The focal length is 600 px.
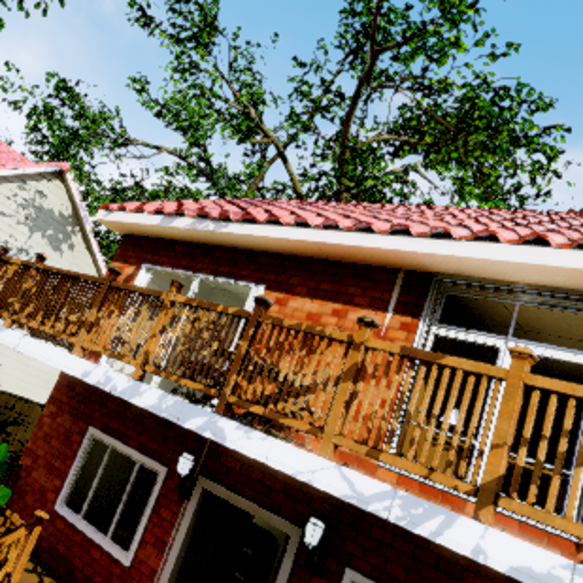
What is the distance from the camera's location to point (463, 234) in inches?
299

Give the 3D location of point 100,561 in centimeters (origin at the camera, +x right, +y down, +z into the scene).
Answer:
(-287, 393, 902)

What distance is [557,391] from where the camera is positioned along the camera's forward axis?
411 cm

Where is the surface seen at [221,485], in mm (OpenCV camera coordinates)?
(-1028, 2586, 8508)

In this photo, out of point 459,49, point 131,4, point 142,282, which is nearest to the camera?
point 142,282

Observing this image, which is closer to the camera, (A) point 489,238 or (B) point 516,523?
(B) point 516,523

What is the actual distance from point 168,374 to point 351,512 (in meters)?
3.05

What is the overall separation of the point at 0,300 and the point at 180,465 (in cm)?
341

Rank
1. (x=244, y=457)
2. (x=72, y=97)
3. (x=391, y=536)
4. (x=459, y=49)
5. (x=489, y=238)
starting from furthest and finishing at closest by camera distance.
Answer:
(x=72, y=97), (x=459, y=49), (x=244, y=457), (x=489, y=238), (x=391, y=536)

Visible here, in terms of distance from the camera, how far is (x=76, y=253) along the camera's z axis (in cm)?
2013

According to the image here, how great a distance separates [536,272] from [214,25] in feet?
51.2

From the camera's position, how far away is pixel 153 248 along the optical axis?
11.3 m

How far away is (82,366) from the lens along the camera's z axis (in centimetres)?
634

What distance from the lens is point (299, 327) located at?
5219 mm

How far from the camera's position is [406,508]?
419cm

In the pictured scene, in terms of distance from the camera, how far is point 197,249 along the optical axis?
1064cm

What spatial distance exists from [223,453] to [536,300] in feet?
14.5

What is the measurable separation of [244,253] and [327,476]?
5902 mm

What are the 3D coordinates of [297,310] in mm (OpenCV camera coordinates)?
(4, 226, 9024)

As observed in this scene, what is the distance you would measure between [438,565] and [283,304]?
12.4ft

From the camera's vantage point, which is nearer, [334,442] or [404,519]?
[404,519]

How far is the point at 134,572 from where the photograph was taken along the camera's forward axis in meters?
8.65

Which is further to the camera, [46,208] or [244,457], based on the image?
[46,208]
